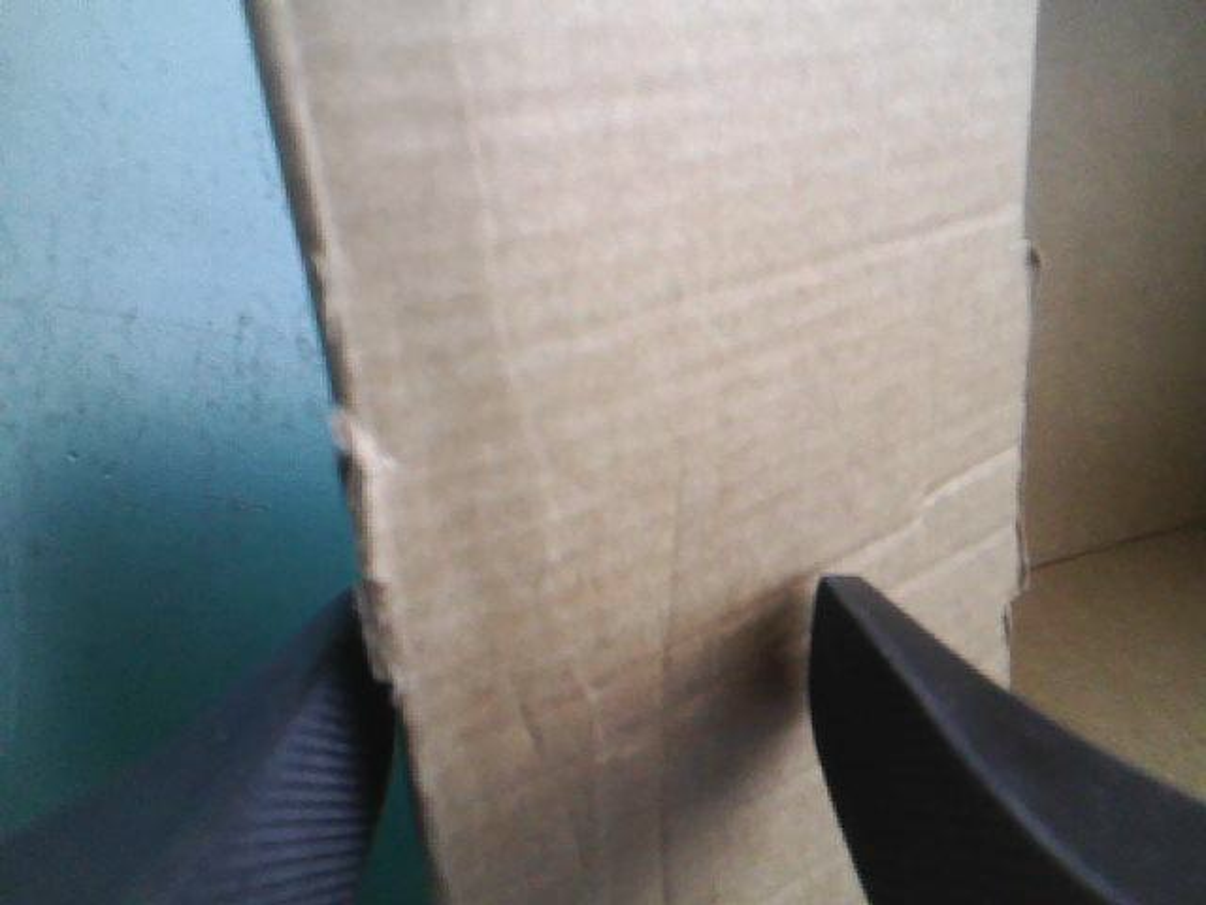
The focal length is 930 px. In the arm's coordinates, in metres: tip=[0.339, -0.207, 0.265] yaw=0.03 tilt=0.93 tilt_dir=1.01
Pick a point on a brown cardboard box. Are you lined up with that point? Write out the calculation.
Brown cardboard box: pixel (668, 268)
Where the gripper would land, going straight down: (607, 650)
Offset right in the image ≈ -0.013 m (measured in the arm's xy plane; from this camera angle, the point appears right of the landing spot)
Offset up in the image ≈ 0.037 m
Image right, in the arm's axes = (cos(yaw), sin(yaw)) = (cos(0.03), sin(0.03)) = (1.000, 0.030)
Image up, in the arm's axes = (-sin(yaw), cos(yaw)) = (-0.030, 1.000)
Move = offset right · image right + offset up · image up = -0.013 · (1.000, 0.030) + 0.037 · (-0.030, 1.000) = (-0.014, 0.037) m
Goal = tip + move = (0.339, -0.207) + (-0.014, 0.037) = (0.325, -0.170) m
Distance to move = √((-0.014)² + 0.037²) = 0.040 m
Lined up (within 0.02 m)? 0.040 ≥ 0.02, so no
